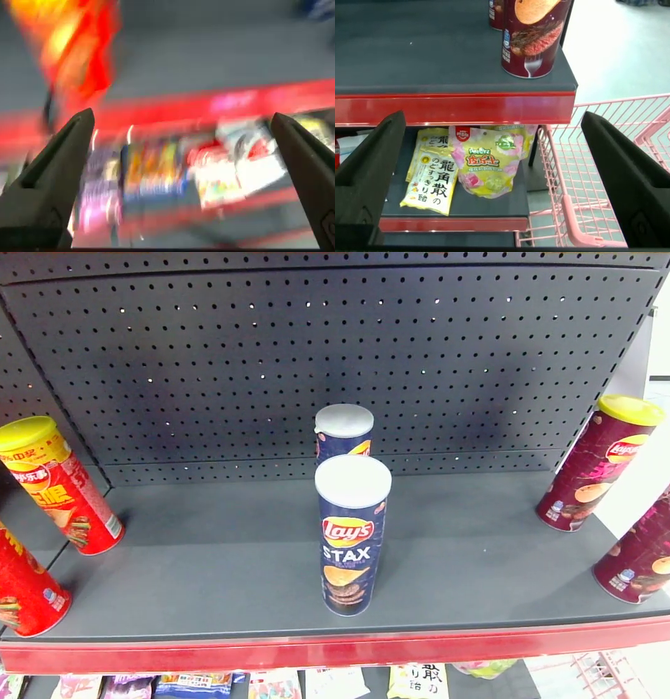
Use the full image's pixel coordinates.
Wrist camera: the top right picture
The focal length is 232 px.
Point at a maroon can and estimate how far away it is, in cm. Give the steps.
Location: (532, 35)
Endpoints: (502, 37), (559, 39)
Size in pixels = sqrt((559 - 502)**2 + (39 - 37)**2) = 57 px
True size ~ 6.1 cm
Distance from the camera = focal length * true size / size in pixels = 232 * 6.1 / 57 = 24.8 cm
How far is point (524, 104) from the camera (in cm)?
27.2
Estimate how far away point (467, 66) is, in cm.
30.1
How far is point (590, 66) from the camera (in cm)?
193.3
